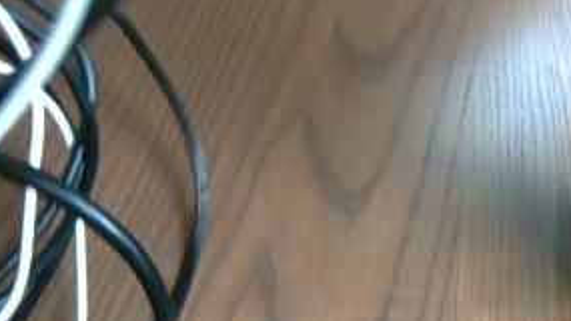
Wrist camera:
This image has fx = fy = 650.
how far the spot at pixel (425, 293) from the spot at pixel (277, 179)
Use cm.
Answer:
9.2
How far back from the spot at pixel (425, 293) is the spot at pixel (437, 3) along the optical axis in cm?
Answer:
13.1
Which is further into the scene, the spot at pixel (501, 147) or the spot at pixel (277, 179)?
Answer:
spot at pixel (501, 147)
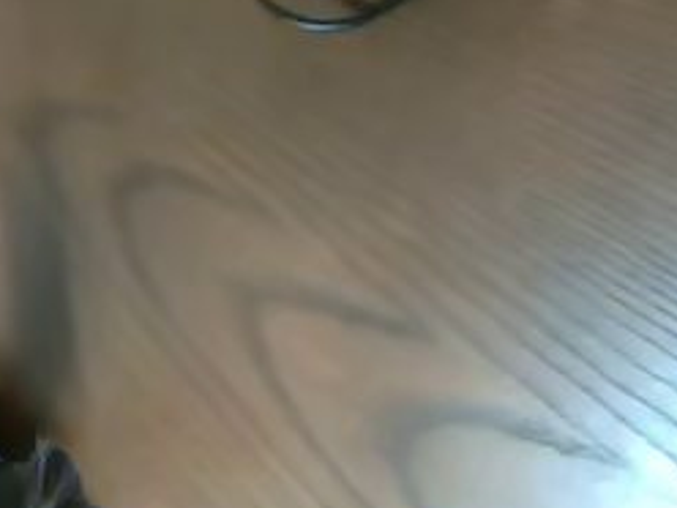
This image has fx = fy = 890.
how far the spot at pixel (408, 6) from the spot at pixel (113, 421)
Use cm.
Answer:
26.5
How far back from the spot at pixel (566, 331) is the spot at pixel (408, 6) along the optical axis in cm?
Answer:
4.5
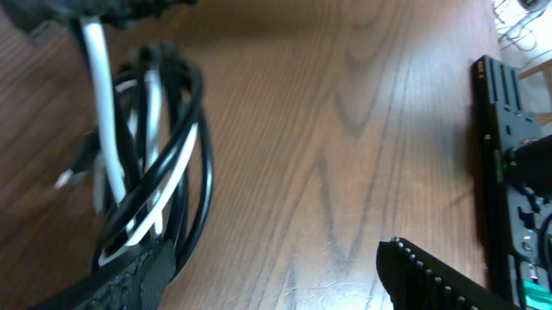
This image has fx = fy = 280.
how far the spot at pixel (509, 201) from the spot at pixel (55, 103)
Use cm.
Answer:
44.2
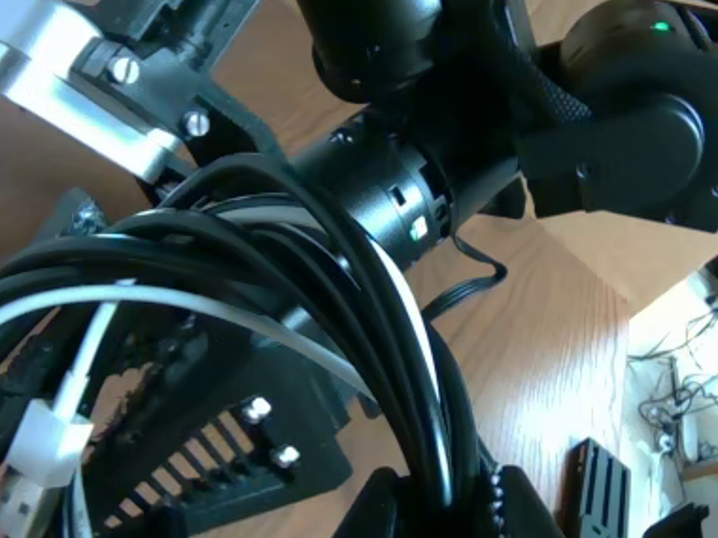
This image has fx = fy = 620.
how far the spot at pixel (613, 420) from the spot at pixel (359, 463)
Use cm.
Answer:
36.3
